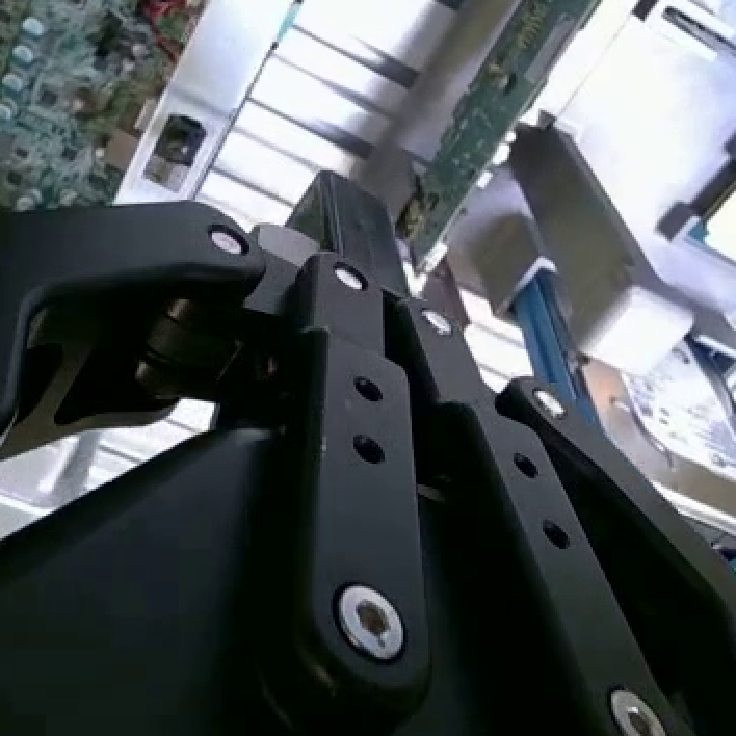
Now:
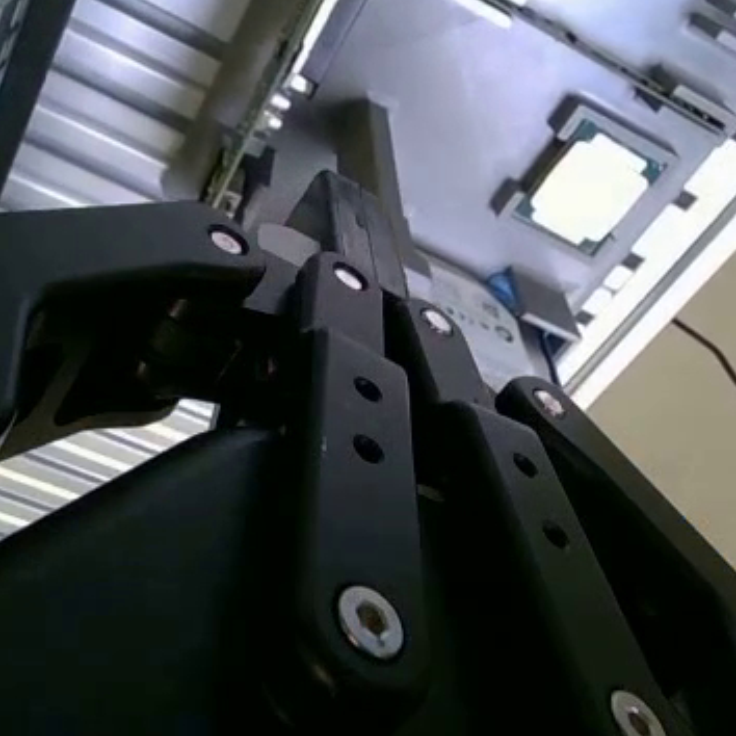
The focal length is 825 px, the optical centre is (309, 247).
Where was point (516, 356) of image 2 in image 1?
[693, 376]
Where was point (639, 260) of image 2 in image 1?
out of view
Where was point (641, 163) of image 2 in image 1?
out of view
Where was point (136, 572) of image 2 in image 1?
on the gripper
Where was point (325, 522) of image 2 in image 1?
on the gripper
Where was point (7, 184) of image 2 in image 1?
hidden
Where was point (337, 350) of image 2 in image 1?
on the gripper
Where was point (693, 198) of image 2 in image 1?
out of view
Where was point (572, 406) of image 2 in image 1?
on the gripper
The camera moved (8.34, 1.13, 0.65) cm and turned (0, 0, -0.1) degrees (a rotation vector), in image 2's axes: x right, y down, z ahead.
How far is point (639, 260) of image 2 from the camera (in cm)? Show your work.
Match in image 1: out of view, so can't triangulate
Estimated depth ≈ 41.1 cm
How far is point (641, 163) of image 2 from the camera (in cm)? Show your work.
Match in image 1: out of view, so can't triangulate
Estimated depth ≈ 36.1 cm
